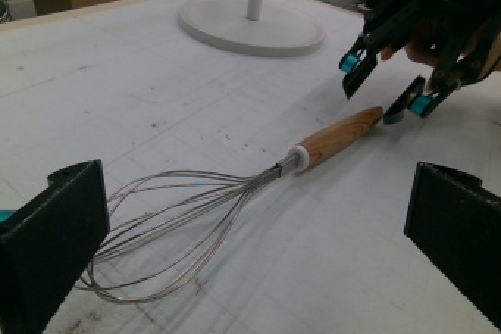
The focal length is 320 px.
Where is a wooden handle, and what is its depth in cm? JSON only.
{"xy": [329, 140], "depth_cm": 23.4}
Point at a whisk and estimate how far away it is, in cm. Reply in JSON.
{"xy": [202, 212], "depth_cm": 19.5}
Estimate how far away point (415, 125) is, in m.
0.309
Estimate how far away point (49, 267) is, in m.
0.066
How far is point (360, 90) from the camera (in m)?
0.353
